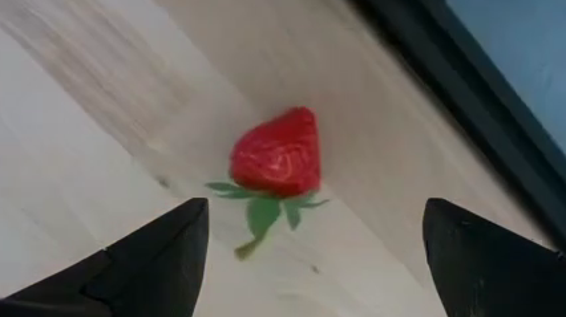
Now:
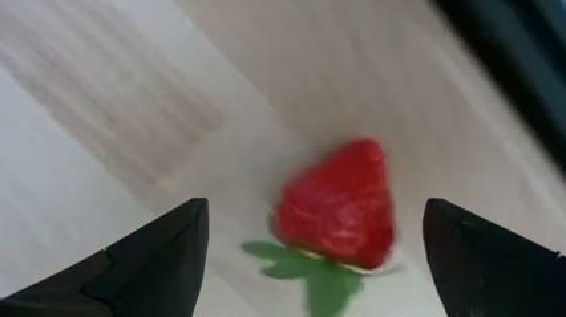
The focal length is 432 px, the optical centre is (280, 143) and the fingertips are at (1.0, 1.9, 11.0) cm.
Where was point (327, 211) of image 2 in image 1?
[268, 153]
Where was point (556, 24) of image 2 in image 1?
[443, 23]
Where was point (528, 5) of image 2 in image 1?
[420, 7]
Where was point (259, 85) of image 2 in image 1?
[221, 68]
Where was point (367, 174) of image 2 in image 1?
[301, 131]
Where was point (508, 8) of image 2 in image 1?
[405, 10]
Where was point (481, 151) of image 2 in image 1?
[394, 116]
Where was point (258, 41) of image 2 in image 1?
[220, 35]
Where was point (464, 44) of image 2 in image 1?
[376, 37]
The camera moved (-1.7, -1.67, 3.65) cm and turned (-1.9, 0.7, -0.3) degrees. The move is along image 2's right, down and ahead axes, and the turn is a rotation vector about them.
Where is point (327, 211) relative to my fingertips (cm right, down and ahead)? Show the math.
In image 1: (268, 153)
Lens distortion: small
Corrected for the turn = (268, 153) rotated by (1.9, -0.7, 0.3) degrees = (263, 139)
Disparity in y = 139 − 211 = -72 px
Pixels from centre = 139 − 143 = -4 px
Depth = (focal length × move down − pixels from centre × move ahead) ÷ disparity = (432 × (-1.67) − (-4) × 3.65) ÷ (-72) = (-721.44 − (-14.6)) ÷ (-72) = -706.84 ÷ (-72) = 9.8 cm
Right of the camera = (x − centre x) × depth ÷ focal length = (327 − 280) × 9.8 ÷ 432 = 1.1 cm
Down from the camera = (y − centre y) × depth ÷ focal length = (211 − 143) × 9.8 ÷ 432 = 1.5 cm
From the fingertips = (right, down, depth) − fingertips = (1.1, 1.5, 9.8) − (1.0, 1.9, 11.0) = (0.1, -0.4, -1.2) cm
Between the fingers? yes
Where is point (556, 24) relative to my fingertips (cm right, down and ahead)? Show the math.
In image 1: (443, 23)
Lens distortion: small
Corrected for the turn = (443, 23) rotated by (1.9, -0.7, 0.3) degrees = (439, 9)
Disparity in x = 439 − 556 = -117 px
Pixels from centre = 439 − 280 = 159 px
Depth = (focal length × move right − pixels from centre × move ahead) ÷ disparity = (432 × (-1.7) − 159 × 3.65) ÷ (-117) = (-734.4 − 580.35) ÷ (-117) = -1314.75 ÷ (-117) = 11.2 cm
Right of the camera = (x − centre x) × depth ÷ focal length = (556 − 280) × 11.2 ÷ 432 = 7.2 cm
Down from the camera = (y − centre y) × depth ÷ focal length = (24 − 143) × 11.2 ÷ 432 = -3.1 cm
From the fingertips = (right, down, depth) − fingertips = (7.2, -3.1, 11.2) − (1.0, 1.9, 11.0) = (6.2, -5.0, 0.2) cm
Between the fingers? no
